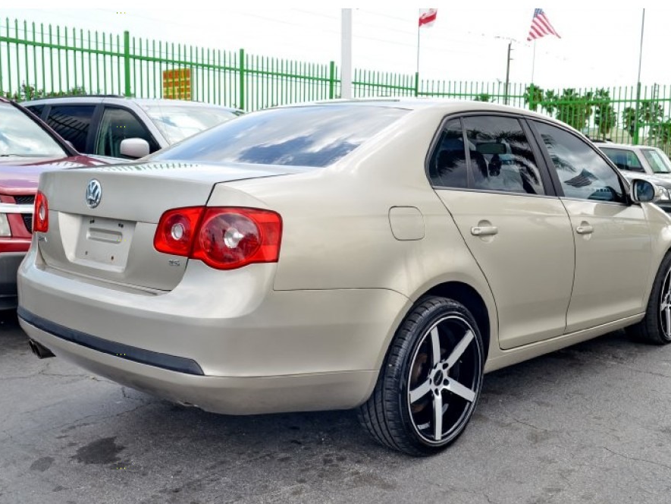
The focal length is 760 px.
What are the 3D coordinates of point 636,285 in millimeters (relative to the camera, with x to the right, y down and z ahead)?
(1928, 211, 4844)

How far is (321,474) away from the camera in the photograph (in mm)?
3148

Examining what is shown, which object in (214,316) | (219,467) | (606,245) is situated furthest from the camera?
(606,245)

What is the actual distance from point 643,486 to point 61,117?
694 cm

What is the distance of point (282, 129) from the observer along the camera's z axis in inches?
146

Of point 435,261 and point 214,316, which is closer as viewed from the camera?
point 214,316

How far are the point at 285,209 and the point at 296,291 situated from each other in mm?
305

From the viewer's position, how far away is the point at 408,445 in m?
3.23

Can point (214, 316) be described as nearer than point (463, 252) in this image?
Yes

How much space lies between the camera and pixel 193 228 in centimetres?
278

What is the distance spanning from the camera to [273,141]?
11.7 ft

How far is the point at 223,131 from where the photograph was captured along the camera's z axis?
3.94 metres

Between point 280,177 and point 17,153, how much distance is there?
12.6 ft

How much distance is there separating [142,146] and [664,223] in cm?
372

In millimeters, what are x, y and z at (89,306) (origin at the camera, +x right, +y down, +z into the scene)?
(-961, 212, 2997)

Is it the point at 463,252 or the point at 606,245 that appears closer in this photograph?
the point at 463,252

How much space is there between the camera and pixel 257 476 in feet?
10.2

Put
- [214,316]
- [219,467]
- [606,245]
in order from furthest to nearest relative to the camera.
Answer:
[606,245] → [219,467] → [214,316]

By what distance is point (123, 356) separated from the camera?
2.88 metres

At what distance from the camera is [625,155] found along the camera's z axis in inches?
498

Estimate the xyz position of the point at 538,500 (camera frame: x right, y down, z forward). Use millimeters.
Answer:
(783, 957, 2909)

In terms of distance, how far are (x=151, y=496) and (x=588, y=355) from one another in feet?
10.7

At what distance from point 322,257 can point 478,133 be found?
139cm
